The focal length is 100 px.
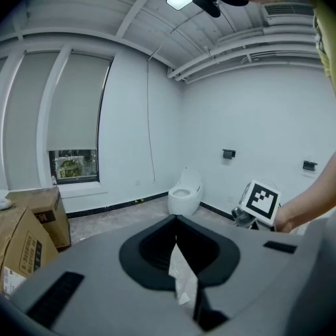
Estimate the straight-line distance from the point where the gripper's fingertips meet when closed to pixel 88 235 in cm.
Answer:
137.0

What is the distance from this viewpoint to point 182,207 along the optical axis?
4.180 ft

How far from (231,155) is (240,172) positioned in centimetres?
28.4

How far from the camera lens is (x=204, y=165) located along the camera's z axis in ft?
5.54

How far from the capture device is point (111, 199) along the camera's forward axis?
4.562 ft

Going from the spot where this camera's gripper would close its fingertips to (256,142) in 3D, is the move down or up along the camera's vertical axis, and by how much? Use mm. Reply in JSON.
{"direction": "up", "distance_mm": 396}

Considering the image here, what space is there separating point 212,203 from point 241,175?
700 mm

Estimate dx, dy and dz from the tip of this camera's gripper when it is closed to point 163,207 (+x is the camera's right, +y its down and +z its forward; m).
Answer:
(-0.088, 0.630, 1.527)

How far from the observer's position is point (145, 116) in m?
1.50

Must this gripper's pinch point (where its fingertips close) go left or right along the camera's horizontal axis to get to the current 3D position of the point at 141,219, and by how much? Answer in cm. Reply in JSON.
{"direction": "left", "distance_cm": 38.8}

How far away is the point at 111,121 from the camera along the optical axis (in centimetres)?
121.0

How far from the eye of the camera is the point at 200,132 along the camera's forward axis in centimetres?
167.3

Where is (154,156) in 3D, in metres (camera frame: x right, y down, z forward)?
(-0.239, -0.204, 1.748)

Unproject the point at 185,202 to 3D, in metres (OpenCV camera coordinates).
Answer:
(0.228, 0.457, 1.259)

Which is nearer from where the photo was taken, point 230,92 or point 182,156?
point 230,92

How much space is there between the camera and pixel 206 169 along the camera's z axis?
65.36 inches

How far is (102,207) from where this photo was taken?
1.29 m

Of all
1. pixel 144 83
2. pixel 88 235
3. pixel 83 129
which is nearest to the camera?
pixel 88 235

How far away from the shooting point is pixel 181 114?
1946 mm

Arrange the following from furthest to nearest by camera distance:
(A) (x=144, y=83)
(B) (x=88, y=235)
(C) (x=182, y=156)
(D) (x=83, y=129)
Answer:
1. (C) (x=182, y=156)
2. (A) (x=144, y=83)
3. (D) (x=83, y=129)
4. (B) (x=88, y=235)

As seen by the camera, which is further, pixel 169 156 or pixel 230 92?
pixel 169 156

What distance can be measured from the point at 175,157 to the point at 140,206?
46.64 inches

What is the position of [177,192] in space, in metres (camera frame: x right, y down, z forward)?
(0.141, 0.368, 1.448)

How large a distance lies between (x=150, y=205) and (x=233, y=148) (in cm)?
164.1

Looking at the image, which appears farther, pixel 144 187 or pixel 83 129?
pixel 144 187

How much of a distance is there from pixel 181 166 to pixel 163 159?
0.44 m

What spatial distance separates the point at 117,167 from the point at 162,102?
1391mm
